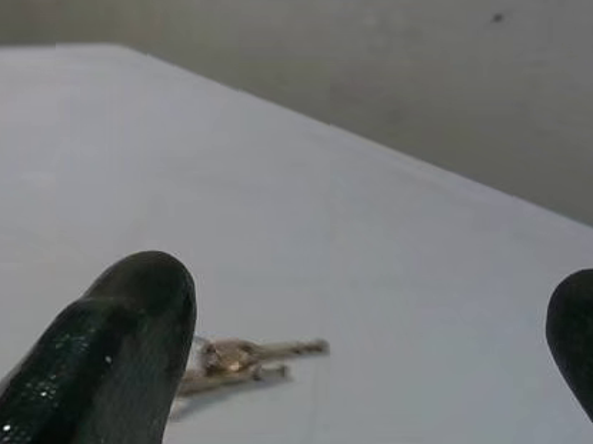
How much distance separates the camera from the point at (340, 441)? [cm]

roughly 21.6 centimetres

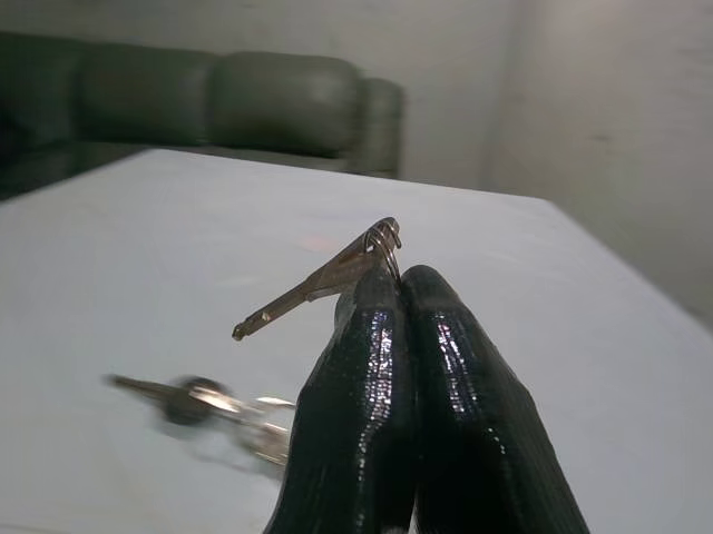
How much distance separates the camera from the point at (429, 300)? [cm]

roughly 7.8 centimetres

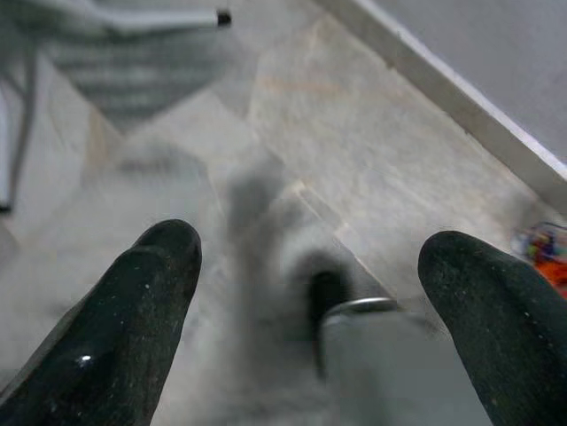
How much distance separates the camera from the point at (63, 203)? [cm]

roughly 70.0 centimetres

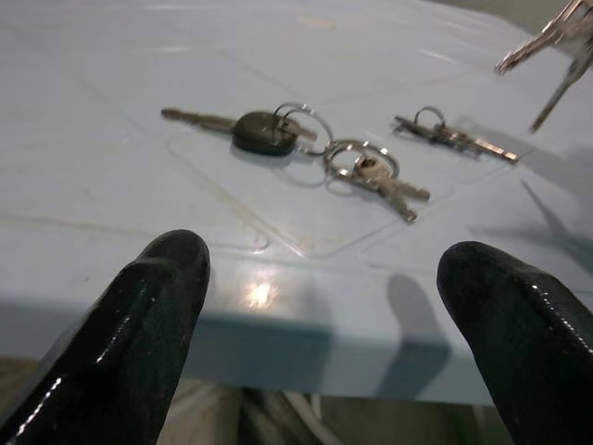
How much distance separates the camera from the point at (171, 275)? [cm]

roughly 7.5 centimetres

